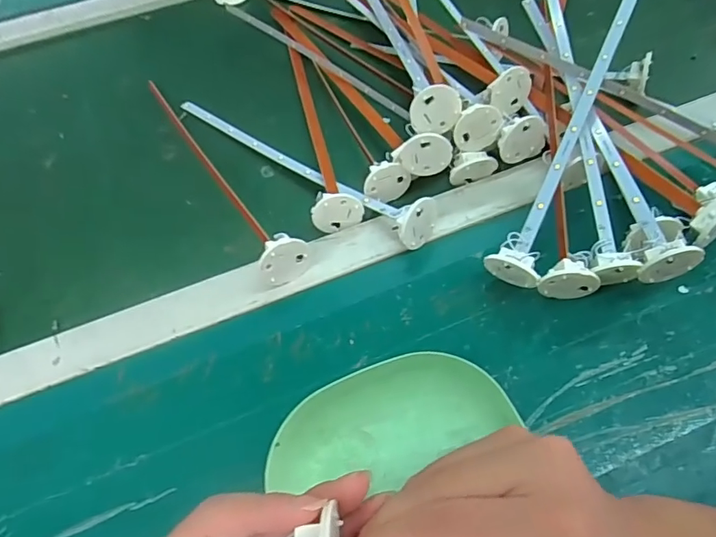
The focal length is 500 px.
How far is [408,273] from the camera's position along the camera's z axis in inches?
14.32

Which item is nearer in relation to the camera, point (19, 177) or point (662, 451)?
point (662, 451)

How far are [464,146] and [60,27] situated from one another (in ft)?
1.65

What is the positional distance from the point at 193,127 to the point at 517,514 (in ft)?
1.49

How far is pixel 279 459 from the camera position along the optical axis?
0.29m

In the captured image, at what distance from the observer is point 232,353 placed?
0.35 meters

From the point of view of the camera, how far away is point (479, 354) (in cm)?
32.0

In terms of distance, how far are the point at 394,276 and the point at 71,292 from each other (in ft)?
0.81

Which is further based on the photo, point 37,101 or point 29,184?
point 37,101

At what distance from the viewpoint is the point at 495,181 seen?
400 mm

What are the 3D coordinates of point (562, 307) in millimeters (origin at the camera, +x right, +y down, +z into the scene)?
(141, 27, 328)

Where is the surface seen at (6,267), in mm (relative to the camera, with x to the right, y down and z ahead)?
(-273, 1, 429)

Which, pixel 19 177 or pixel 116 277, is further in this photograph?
pixel 19 177

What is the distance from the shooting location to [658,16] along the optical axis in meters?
0.49

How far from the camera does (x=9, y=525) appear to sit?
312 millimetres

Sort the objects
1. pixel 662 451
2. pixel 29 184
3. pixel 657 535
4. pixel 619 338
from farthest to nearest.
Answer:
1. pixel 29 184
2. pixel 619 338
3. pixel 662 451
4. pixel 657 535

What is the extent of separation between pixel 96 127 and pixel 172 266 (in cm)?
19.4

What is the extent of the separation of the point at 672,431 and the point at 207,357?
11.86 inches

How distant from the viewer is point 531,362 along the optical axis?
31.2cm

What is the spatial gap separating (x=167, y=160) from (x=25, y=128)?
0.16 metres

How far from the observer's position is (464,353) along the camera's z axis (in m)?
0.32

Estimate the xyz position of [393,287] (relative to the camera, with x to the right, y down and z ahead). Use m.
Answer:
(0.027, 0.014, 0.358)

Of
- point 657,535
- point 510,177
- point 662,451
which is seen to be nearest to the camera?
point 657,535
